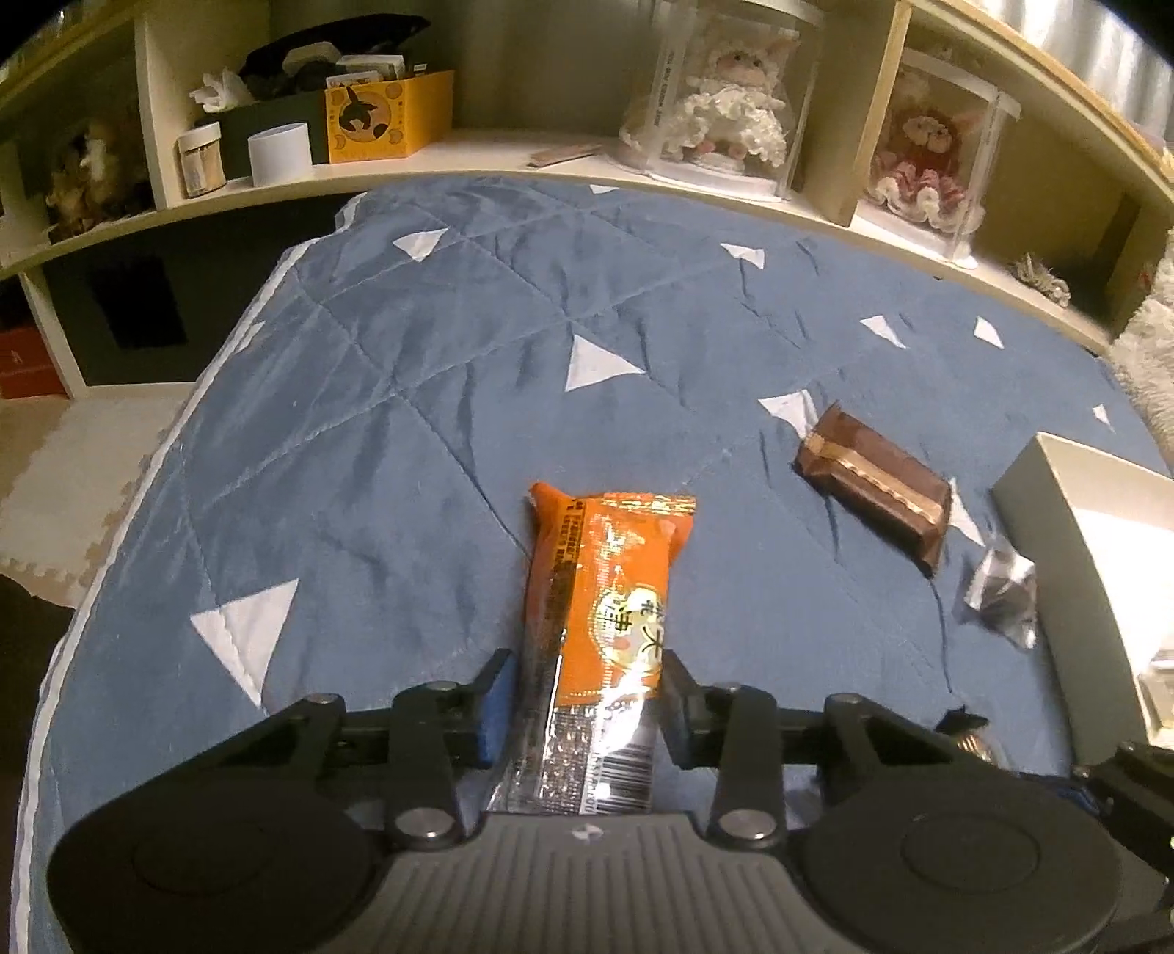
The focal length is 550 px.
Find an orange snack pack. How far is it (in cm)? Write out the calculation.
Pixel: (605, 551)
Endpoints: (525, 644), (660, 660)
Apparent span = √((660 − 525)² + (660 − 644)²) = 136 px
True span ≈ 3.4 cm
Distance = focal length × true span / apparent span = 550 × 3.4 / 136 = 13.8 cm
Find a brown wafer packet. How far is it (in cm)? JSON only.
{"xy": [853, 465], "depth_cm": 22.9}
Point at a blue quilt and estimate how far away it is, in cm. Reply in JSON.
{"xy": [332, 525], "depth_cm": 17.5}
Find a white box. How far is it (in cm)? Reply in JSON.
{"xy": [1049, 514], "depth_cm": 21.1}
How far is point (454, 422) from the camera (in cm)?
21.1
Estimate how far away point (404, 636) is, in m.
0.159
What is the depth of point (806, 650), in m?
0.187
